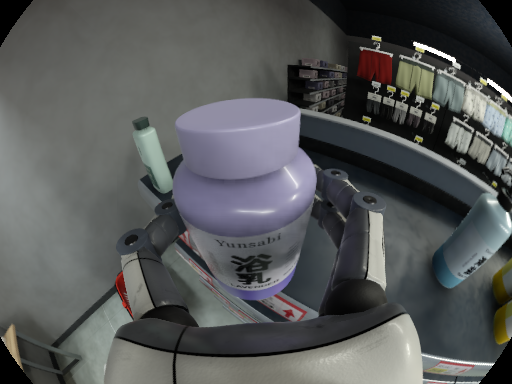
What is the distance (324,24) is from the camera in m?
2.602

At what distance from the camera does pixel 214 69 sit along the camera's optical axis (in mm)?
1383

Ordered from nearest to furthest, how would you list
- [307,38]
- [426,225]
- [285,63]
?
1. [426,225]
2. [285,63]
3. [307,38]

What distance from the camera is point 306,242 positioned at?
0.818ft

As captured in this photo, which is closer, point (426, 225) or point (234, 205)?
point (234, 205)

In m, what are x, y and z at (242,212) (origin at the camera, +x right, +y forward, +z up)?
(-0.005, 0.068, -0.008)

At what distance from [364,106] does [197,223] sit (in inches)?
71.34

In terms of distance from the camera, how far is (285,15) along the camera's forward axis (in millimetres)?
1667

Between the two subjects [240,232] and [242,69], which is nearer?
[240,232]

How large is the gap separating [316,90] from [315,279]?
10.363 ft

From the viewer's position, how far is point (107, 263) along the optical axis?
1.145 m

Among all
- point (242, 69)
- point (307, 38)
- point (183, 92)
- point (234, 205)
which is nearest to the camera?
point (234, 205)

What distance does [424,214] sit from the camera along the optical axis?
0.846ft

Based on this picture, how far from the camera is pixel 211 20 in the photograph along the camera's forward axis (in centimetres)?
105.1

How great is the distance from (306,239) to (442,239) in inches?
11.92

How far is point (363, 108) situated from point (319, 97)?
69.53 inches

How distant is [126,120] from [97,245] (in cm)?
106.3

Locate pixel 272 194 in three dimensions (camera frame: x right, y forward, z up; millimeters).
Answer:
(7, 71, -1)

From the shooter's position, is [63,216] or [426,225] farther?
[63,216]

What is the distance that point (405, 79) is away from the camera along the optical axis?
2.599ft

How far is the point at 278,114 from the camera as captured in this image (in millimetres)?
67

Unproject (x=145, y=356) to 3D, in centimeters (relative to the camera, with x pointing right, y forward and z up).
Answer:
(-2.3, 2.0, -3.4)

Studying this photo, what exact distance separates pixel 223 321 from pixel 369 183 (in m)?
1.457
